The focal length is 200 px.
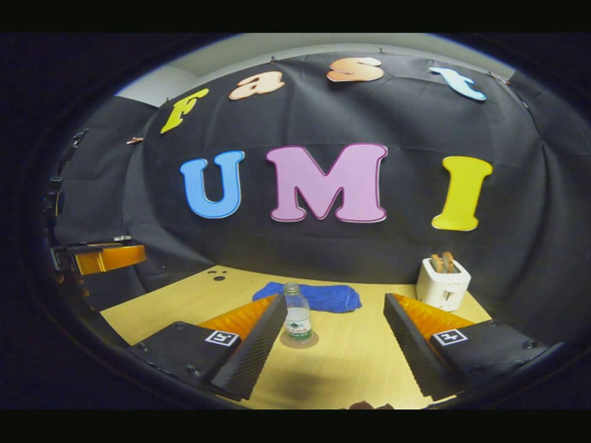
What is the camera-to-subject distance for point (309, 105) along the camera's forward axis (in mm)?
517

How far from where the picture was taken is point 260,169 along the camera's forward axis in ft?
2.067

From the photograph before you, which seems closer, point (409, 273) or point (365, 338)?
point (365, 338)

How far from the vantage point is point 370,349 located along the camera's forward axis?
0.349m

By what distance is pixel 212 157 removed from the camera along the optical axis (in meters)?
0.681

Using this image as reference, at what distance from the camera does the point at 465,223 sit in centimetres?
43.9

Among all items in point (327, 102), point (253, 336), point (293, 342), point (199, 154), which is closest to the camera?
point (253, 336)

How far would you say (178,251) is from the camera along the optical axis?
2.776 feet

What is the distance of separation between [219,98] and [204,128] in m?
0.160

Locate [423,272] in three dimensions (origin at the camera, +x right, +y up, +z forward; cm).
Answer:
(38.2, -18.1, 48.6)

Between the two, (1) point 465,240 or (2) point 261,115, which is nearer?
(1) point 465,240

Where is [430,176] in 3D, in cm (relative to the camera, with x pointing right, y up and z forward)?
(38.4, 15.6, 45.6)

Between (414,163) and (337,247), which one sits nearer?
(414,163)

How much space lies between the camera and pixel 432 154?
436 mm

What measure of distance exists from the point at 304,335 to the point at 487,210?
0.676 m

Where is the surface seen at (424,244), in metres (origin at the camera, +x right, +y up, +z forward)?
(0.399, -0.082, 0.513)

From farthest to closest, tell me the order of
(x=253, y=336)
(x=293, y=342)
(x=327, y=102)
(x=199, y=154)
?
1. (x=199, y=154)
2. (x=327, y=102)
3. (x=293, y=342)
4. (x=253, y=336)

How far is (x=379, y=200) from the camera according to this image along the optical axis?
1.739 feet

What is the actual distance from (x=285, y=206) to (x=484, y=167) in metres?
0.665

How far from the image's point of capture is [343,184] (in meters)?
0.551

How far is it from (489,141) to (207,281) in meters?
1.204

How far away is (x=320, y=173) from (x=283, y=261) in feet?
1.228

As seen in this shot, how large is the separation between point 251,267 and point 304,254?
24.9cm
